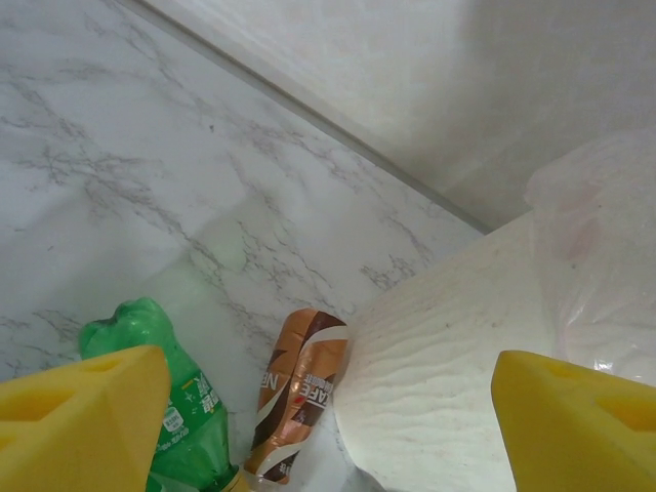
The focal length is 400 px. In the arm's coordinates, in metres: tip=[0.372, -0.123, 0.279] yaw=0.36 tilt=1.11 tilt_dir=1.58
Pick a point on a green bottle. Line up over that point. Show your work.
Green bottle: at (174, 420)
Spot straight below the gripper: (129, 423)
Error right in the picture ~ 0.017 m
Error up in the picture ~ -0.001 m
Picture right, in the arm's axes = (cos(yaw), sin(yaw)) = (cos(0.36), sin(0.36)) = (0.936, 0.352)
Picture up, in the arm's axes = (-sin(yaw), cos(yaw)) = (-0.352, 0.936)
Move = error right * picture right + error up * picture up = 0.017 * (0.936, 0.352) + (-0.001) * (-0.352, 0.936) = (0.016, 0.005) m
Goal = tip + move = (0.372, -0.123) + (0.016, 0.005) = (0.388, -0.118) m
Distance to move = sqrt(0.016**2 + 0.005**2) = 0.017 m
Lined up before moving (within 0.02 m)? 0.017 < 0.02, so yes
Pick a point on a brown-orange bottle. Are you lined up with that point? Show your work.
Brown-orange bottle: at (297, 395)
Spot straight below the gripper: (129, 423)
Error right in the picture ~ 0.109 m
Error up in the picture ~ 0.023 m
Picture right, in the arm's axes = (cos(yaw), sin(yaw)) = (cos(0.36), sin(0.36)) = (0.936, 0.352)
Picture up, in the arm's axes = (-sin(yaw), cos(yaw)) = (-0.352, 0.936)
Move = error right * picture right + error up * picture up = 0.109 * (0.936, 0.352) + 0.023 * (-0.352, 0.936) = (0.094, 0.060) m
Goal = tip + move = (0.372, -0.123) + (0.094, 0.060) = (0.466, -0.063) m
Distance to move = sqrt(0.094**2 + 0.060**2) = 0.112 m
Lined up (within 0.02 m)? 0.112 >= 0.02, so no
